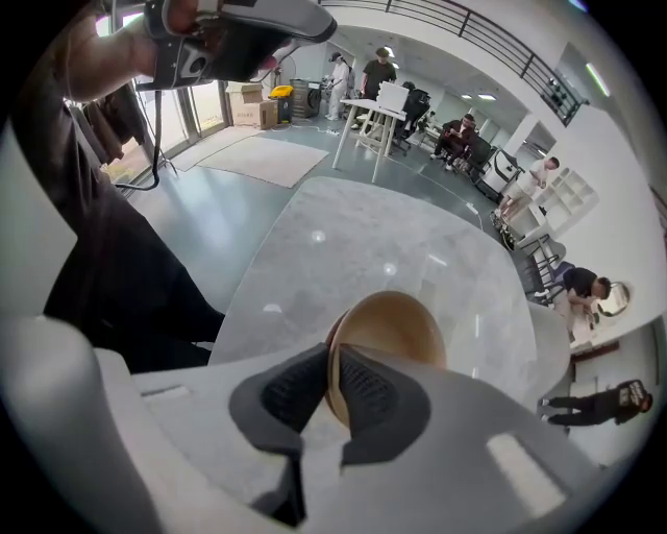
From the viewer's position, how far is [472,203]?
2.114 meters

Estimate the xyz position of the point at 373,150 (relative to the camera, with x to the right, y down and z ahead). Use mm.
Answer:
(663, -1900, 2223)

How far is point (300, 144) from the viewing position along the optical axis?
6.351 ft

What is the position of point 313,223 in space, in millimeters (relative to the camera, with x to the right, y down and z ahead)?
(-32, -66, 242)

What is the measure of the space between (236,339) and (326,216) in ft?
0.715

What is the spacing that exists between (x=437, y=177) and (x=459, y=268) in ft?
9.809

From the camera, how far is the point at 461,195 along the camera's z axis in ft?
7.062

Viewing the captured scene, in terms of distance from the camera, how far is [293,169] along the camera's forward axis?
5.142 ft

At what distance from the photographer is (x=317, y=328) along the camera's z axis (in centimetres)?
17.1

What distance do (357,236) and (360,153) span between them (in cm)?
246.5

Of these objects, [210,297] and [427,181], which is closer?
[210,297]

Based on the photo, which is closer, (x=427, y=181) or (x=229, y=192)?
(x=229, y=192)

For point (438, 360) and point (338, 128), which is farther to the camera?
point (338, 128)

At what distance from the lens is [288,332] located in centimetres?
16.3

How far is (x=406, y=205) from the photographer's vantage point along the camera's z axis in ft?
1.028

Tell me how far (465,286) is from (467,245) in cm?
12.1

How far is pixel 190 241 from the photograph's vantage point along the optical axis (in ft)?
3.223

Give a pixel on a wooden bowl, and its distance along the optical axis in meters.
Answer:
(390, 332), 0.145 meters
